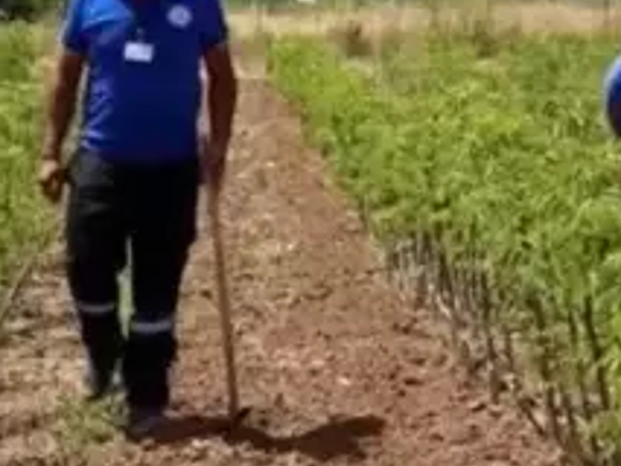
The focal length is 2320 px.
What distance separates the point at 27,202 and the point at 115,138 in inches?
169

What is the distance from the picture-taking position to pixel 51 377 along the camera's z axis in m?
9.68

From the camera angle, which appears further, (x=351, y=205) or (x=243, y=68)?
(x=243, y=68)

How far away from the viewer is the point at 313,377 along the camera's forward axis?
946 centimetres

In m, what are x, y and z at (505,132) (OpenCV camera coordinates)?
(0.74, -0.38, 8.77)

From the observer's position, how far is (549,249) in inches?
252

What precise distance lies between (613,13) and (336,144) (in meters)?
22.6

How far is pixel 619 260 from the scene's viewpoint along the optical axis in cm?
518

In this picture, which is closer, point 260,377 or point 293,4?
point 260,377

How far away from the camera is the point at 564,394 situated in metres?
7.38

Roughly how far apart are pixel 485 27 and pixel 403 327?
2463 centimetres

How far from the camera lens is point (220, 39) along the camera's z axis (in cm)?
809

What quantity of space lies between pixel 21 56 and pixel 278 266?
15.6 m

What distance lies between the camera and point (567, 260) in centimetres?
623

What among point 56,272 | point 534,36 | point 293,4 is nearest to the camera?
point 56,272

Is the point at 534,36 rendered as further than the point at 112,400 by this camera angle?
Yes

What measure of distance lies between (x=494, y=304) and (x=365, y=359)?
61 cm

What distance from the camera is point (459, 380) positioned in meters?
9.34

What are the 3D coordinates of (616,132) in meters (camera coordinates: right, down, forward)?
(0.98, -0.32, 7.46)

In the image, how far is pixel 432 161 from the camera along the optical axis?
9830 mm

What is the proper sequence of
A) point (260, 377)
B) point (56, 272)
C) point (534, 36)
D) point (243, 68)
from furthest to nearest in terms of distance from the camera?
1. point (243, 68)
2. point (534, 36)
3. point (56, 272)
4. point (260, 377)

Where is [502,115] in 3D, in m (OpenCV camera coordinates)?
(0.78, -0.48, 9.47)

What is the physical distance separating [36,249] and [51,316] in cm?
151
